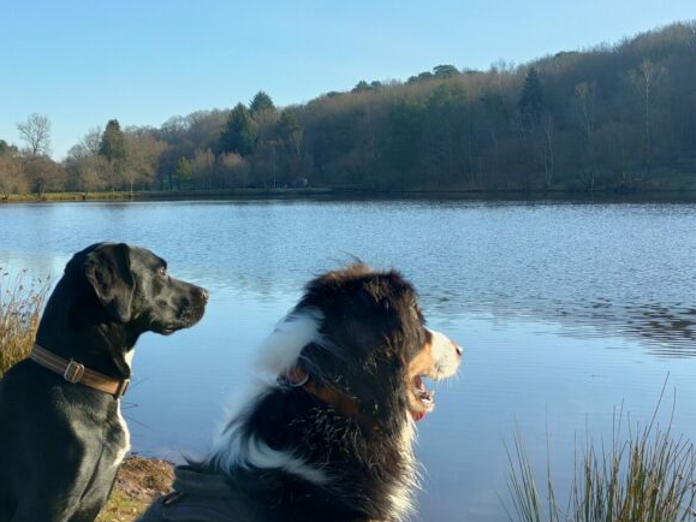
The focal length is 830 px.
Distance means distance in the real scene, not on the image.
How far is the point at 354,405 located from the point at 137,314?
1910 mm

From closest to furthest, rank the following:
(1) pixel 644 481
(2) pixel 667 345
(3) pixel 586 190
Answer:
(1) pixel 644 481, (2) pixel 667 345, (3) pixel 586 190

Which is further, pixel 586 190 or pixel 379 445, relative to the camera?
pixel 586 190

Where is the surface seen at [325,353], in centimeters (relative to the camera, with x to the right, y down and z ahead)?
(-8, 30, 272)

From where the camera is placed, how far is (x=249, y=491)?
2.49 meters

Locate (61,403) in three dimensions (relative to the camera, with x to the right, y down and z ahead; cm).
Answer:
(-130, 64, 370)

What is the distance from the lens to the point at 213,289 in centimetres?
2252

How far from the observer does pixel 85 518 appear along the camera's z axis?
3.80 metres

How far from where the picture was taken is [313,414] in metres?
2.64

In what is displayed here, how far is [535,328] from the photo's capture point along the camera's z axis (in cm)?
1671

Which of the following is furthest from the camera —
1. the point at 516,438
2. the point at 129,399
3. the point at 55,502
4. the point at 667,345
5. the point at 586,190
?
the point at 586,190

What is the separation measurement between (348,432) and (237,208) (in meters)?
63.0

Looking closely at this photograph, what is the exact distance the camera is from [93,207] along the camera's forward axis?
243 feet

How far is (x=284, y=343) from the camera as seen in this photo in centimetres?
275

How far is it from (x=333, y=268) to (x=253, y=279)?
21.2m

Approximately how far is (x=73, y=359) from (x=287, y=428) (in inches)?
66.2

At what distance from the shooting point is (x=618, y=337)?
52.1ft

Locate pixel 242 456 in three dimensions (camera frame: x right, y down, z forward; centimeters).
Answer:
(-33, 60, 258)

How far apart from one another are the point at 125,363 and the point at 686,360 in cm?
1204

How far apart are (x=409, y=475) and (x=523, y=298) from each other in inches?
697

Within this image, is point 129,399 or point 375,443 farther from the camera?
point 129,399

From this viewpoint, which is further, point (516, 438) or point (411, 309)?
point (516, 438)

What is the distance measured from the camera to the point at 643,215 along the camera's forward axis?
42.5 metres
